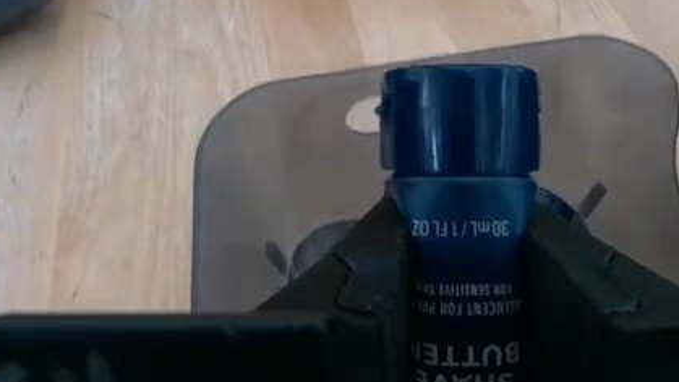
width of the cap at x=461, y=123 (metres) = 0.02
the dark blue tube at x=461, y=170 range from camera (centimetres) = 8
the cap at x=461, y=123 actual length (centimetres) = 3
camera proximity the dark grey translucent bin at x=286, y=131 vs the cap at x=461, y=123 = cap
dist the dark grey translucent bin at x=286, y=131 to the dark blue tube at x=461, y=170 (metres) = 0.11
